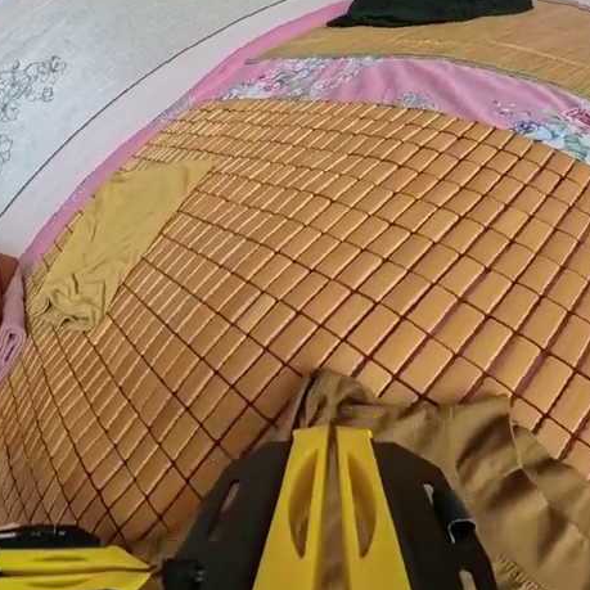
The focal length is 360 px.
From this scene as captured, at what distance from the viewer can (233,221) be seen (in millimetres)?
383

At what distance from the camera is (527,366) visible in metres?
0.187

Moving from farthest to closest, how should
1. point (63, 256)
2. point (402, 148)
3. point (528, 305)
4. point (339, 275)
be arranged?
point (63, 256), point (402, 148), point (339, 275), point (528, 305)

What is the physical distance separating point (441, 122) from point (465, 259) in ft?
0.684

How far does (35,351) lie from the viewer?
0.429m

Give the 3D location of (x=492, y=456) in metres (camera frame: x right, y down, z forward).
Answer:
(0.109, 0.081, 0.162)

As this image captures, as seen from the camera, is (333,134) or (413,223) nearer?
(413,223)

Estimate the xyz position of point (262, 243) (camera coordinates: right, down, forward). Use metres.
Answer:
(-0.029, -0.047, 0.335)

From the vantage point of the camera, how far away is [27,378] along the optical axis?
16.07 inches

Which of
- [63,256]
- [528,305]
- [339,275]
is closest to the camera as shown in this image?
[528,305]

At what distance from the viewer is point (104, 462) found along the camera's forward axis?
26.4 centimetres

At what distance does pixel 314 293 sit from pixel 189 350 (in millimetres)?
112

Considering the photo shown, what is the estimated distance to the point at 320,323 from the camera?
258 mm

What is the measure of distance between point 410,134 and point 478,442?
32.6cm

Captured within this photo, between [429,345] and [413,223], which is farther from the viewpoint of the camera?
[413,223]

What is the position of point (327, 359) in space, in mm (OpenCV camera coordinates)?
(21, 42, 238)

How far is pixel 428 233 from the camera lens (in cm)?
27.6

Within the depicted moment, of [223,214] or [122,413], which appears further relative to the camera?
[223,214]

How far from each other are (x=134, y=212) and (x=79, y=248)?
0.104m

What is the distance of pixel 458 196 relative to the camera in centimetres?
29.5

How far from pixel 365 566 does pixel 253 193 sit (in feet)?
1.268

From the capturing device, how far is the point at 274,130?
49.1 cm

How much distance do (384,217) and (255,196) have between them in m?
0.155
